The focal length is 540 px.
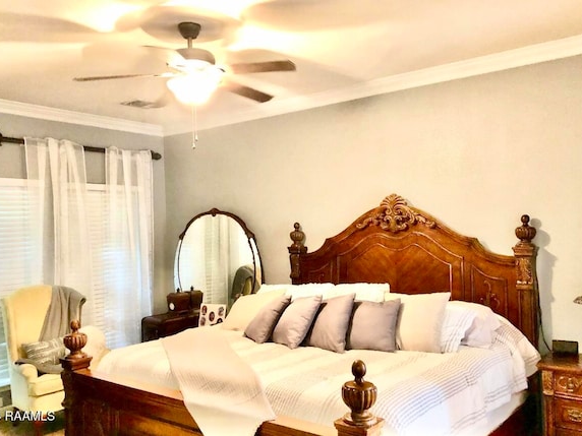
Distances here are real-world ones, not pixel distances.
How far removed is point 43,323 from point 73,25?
2448 millimetres

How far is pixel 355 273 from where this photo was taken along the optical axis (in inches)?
162

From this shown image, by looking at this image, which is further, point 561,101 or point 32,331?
point 32,331

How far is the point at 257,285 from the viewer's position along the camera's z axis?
4745 millimetres

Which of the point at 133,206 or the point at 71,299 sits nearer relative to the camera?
the point at 71,299

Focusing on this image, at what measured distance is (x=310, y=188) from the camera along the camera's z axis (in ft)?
14.8

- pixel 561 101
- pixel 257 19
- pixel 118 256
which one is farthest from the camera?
pixel 118 256

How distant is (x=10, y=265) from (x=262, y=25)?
294 cm

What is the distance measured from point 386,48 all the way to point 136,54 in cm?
152

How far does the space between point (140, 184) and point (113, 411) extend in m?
2.76

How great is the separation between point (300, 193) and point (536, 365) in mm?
2236

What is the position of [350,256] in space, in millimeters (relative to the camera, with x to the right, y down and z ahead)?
(460, 299, 4155)

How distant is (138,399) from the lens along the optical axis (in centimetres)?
277

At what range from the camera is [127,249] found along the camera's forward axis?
5108 mm

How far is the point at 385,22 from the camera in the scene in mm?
2858

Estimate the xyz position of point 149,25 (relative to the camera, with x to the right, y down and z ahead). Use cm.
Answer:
(-74, -101, 281)

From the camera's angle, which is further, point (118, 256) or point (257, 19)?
point (118, 256)

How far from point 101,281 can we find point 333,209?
2246 mm

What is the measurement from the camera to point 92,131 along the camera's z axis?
4.98 metres

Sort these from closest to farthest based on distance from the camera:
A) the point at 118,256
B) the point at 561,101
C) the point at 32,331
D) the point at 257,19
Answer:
the point at 257,19 → the point at 561,101 → the point at 32,331 → the point at 118,256

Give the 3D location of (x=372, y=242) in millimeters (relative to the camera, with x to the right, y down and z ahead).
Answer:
(616, 184, 4043)

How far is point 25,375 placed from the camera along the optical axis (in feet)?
12.3

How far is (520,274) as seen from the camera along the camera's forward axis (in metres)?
3.36
